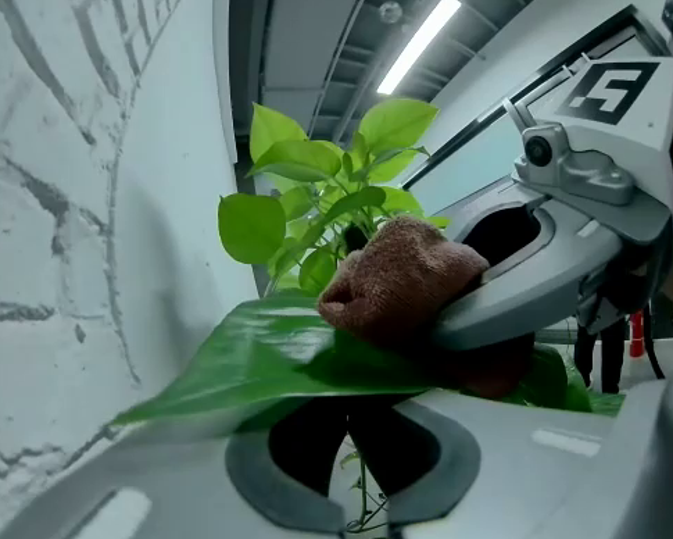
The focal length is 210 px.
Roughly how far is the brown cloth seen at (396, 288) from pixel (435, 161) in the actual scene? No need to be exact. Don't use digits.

Three thousand three hundred twenty-three millimetres

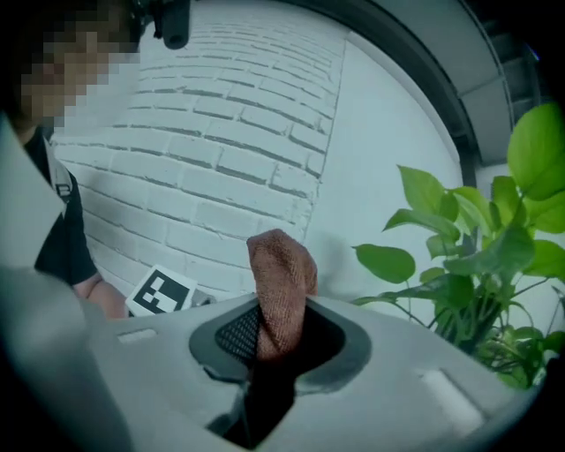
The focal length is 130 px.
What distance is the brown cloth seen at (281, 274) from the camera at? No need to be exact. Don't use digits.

Eighty-six millimetres

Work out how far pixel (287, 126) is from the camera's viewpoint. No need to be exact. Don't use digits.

Two hundred eighty-nine millimetres

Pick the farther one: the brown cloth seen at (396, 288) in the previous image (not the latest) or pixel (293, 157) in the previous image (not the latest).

Pixel (293, 157) in the previous image (not the latest)

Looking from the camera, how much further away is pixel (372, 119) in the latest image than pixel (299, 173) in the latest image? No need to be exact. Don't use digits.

Sixty-six millimetres

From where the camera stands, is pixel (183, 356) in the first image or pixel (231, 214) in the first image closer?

Pixel (183, 356) in the first image

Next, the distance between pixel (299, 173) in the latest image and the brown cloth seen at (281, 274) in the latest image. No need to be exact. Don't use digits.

Two hundred sixty-eight millimetres

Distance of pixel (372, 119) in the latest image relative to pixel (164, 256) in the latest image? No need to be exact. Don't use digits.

Seven hundred sixty-six millimetres

